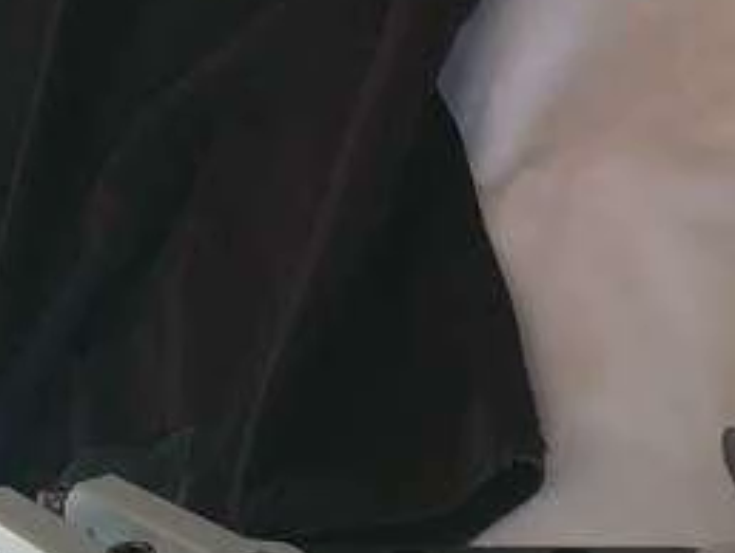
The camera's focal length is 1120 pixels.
From the viewpoint of this photo, the surface at column 551, row 366 is 26.1 centimeters away.
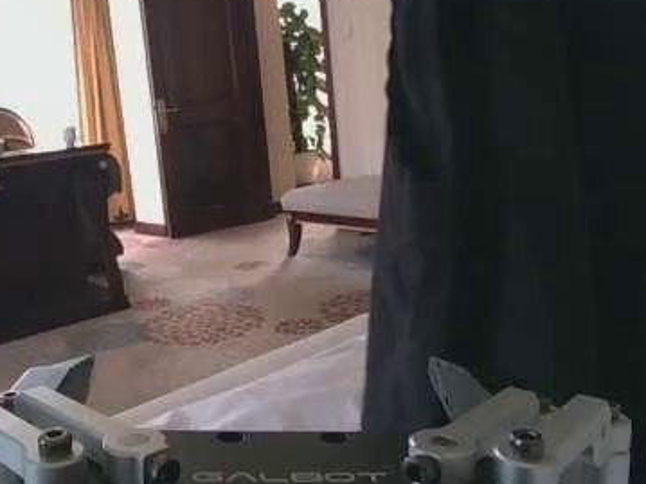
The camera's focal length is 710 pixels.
From the viewpoint of this photo, the surface at column 306, row 270 is 384.0 centimeters away.
